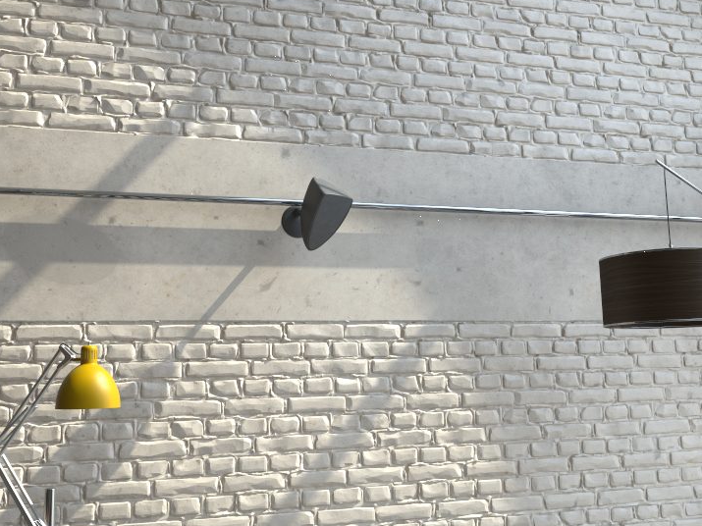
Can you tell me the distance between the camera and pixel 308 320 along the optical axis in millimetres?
3729

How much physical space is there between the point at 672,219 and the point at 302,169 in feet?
6.22

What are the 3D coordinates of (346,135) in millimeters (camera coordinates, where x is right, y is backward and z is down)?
(-23, -3899, -573)

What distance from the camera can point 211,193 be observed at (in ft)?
12.0

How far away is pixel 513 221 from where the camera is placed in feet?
13.5

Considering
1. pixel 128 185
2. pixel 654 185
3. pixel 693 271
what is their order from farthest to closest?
1. pixel 654 185
2. pixel 128 185
3. pixel 693 271

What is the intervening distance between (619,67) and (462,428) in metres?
2.01

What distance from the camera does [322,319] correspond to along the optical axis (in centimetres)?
375

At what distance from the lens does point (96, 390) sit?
268 cm

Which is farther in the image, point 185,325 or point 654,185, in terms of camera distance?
point 654,185

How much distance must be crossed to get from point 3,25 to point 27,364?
1.38 m

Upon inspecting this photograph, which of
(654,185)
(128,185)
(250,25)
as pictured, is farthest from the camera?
(654,185)

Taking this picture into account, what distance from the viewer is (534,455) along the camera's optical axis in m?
4.00

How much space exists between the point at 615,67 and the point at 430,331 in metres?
1.71

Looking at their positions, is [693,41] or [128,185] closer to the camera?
[128,185]

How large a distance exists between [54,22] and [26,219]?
0.84 meters

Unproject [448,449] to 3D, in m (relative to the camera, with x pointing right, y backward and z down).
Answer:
(0.43, -3.87, 0.82)

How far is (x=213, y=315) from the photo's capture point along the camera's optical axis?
3.60 meters

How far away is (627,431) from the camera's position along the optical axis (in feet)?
13.7

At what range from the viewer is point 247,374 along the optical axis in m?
3.62

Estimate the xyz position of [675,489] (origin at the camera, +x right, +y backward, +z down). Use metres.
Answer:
(1.54, -4.22, 1.08)

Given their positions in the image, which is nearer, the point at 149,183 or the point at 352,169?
the point at 149,183

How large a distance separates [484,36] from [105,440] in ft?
8.33
